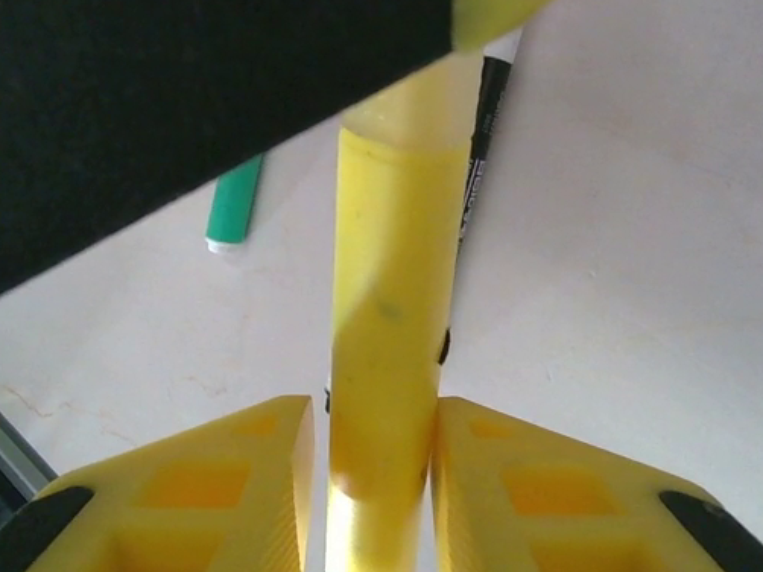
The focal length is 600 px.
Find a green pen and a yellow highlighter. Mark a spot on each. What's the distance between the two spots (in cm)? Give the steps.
Green pen: at (230, 219), depth ≈ 24.2 cm
Yellow highlighter: at (405, 139), depth ≈ 6.4 cm
Difference in the image plane ≈ 5.9 cm
Depth difference = 24.2 - 6.4 = 17.8 cm
Straight-line distance = √(difference in the image plane² + depth difference²) = √(5.9² + 17.8²) = 18.8 cm
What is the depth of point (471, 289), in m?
0.20
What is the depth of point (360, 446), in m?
0.09
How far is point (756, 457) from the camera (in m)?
0.16
